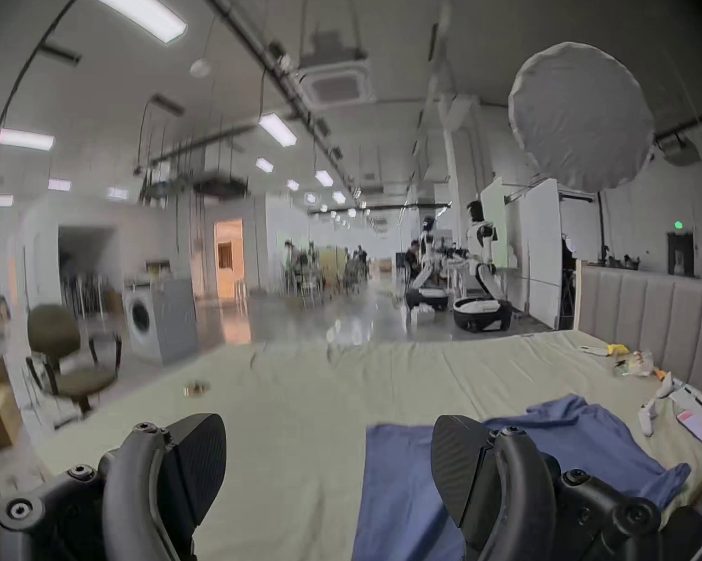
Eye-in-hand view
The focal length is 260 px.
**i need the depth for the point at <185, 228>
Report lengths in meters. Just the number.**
6.835

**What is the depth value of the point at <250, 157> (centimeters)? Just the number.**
737.9

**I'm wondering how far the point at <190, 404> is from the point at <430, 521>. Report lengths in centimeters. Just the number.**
72.5

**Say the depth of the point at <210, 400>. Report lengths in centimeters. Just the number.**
68.9

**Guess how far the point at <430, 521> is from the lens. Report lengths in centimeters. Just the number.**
28.0

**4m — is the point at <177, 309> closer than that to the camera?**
Yep

